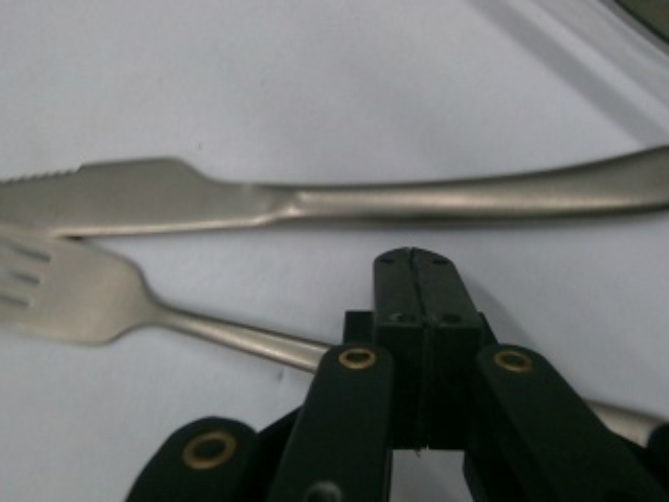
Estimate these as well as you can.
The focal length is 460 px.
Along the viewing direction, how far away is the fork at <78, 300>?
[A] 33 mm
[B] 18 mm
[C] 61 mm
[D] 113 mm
[D]
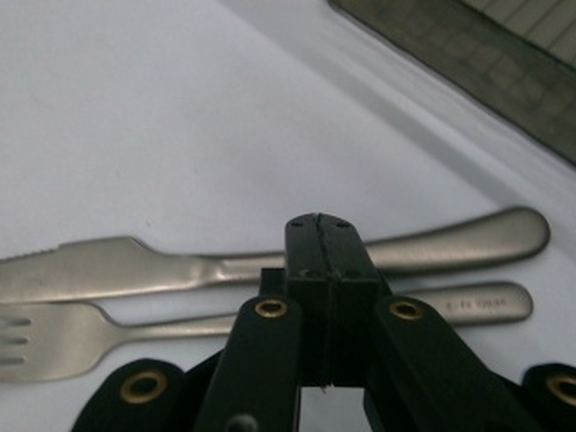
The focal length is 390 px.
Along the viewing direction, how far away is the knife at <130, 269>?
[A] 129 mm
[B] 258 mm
[A]
